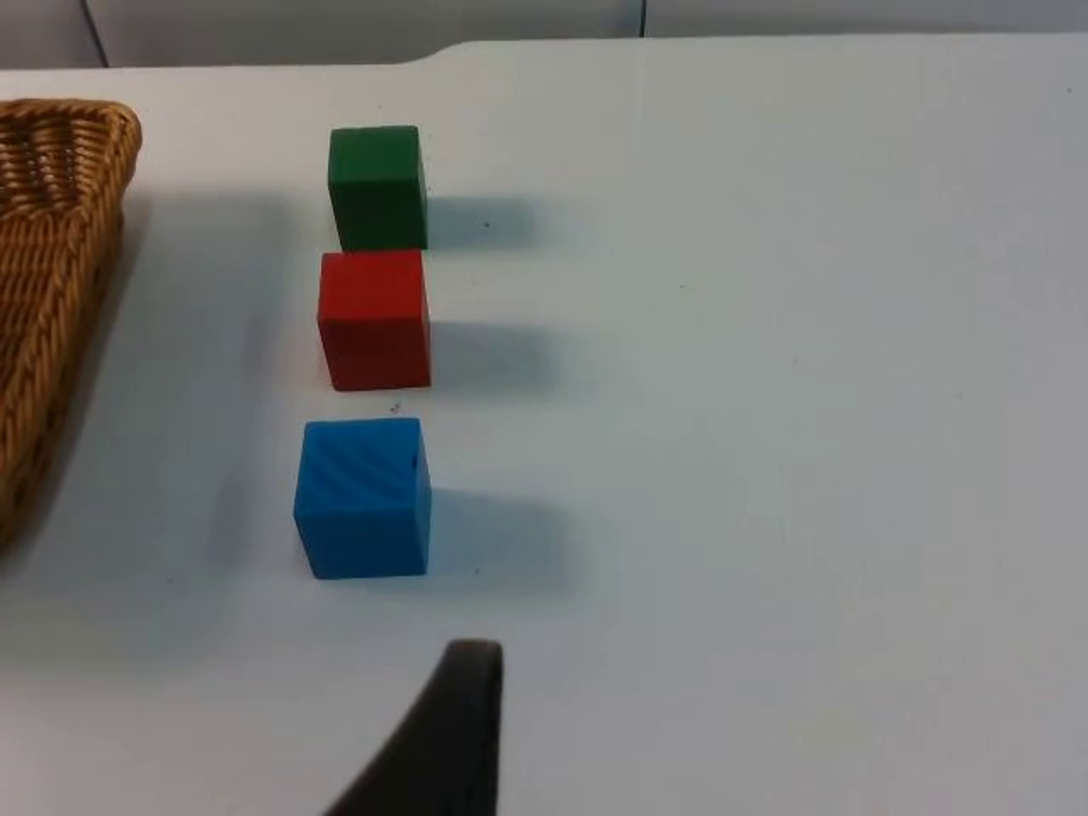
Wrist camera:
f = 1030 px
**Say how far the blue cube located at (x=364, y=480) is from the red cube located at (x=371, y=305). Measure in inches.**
~4.3 inches

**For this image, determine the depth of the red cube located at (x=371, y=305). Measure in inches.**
~19.5 inches

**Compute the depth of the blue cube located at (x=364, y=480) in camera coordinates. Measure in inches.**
~16.6 inches

